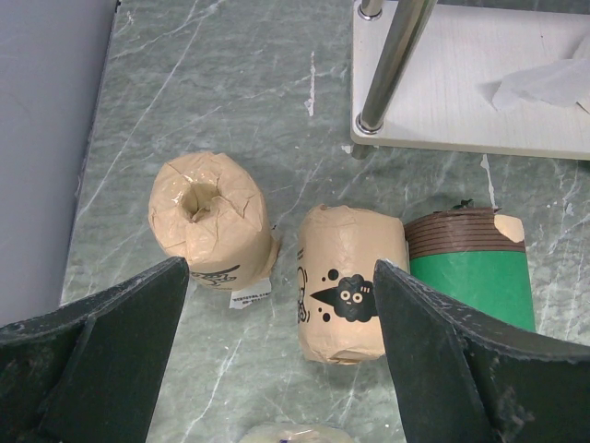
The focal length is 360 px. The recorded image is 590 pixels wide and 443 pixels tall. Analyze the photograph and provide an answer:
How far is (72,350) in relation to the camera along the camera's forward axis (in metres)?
0.078

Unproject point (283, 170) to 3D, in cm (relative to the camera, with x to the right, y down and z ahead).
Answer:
(-1.3, -6.6, 44.7)

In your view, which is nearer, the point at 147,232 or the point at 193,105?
the point at 147,232

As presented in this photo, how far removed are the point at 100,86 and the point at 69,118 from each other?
71mm

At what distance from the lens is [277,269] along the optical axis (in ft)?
1.349

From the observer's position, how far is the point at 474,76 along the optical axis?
41.9 cm

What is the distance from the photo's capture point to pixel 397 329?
119mm

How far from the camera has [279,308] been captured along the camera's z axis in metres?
0.398

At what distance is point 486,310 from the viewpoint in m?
0.306

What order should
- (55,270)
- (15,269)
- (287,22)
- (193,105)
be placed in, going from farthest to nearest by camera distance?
(287,22)
(193,105)
(55,270)
(15,269)

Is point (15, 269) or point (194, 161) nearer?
point (194, 161)

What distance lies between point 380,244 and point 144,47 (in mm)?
424

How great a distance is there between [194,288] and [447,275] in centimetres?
26.2

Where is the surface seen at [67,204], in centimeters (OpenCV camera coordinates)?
(-27.1, -2.3, 42.9)

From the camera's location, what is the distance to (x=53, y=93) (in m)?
0.409

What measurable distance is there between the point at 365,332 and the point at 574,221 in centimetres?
33.2

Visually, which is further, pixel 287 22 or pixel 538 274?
pixel 287 22

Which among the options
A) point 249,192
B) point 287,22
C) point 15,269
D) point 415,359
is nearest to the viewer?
point 415,359

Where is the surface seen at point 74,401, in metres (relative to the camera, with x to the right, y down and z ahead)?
(-0.048, 0.039, 0.079)

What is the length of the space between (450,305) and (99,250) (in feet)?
1.352

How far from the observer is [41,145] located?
1.282 feet

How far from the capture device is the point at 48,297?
39.8cm

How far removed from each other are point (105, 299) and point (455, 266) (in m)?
0.294
